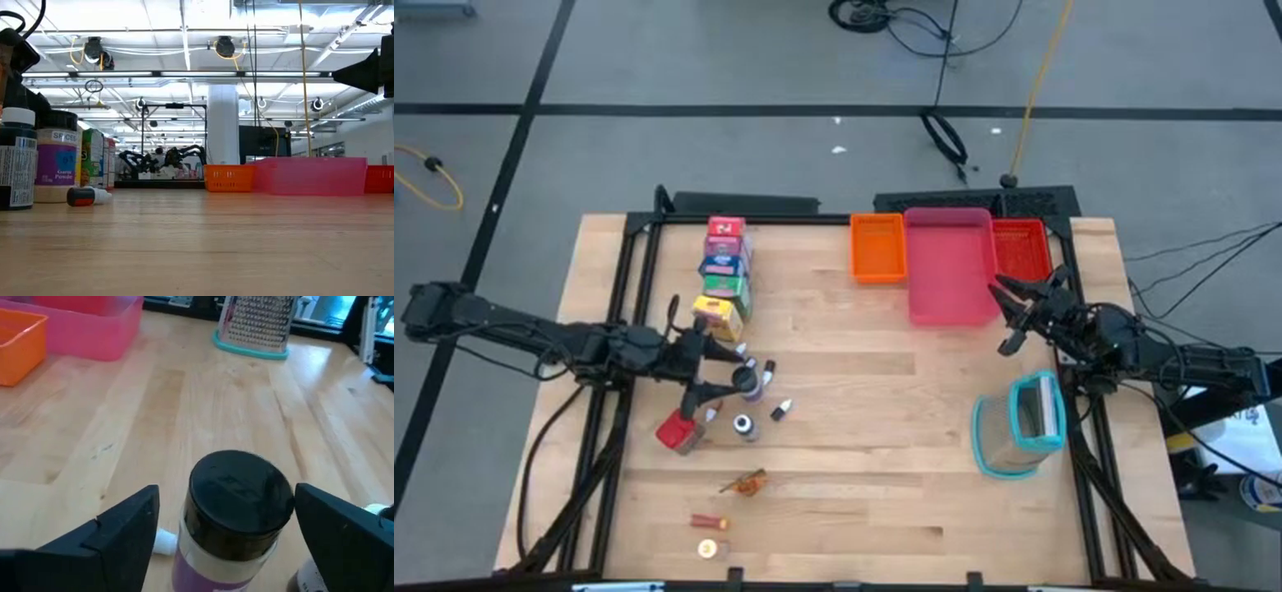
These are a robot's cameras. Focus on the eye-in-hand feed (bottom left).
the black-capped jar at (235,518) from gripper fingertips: 2.1 cm
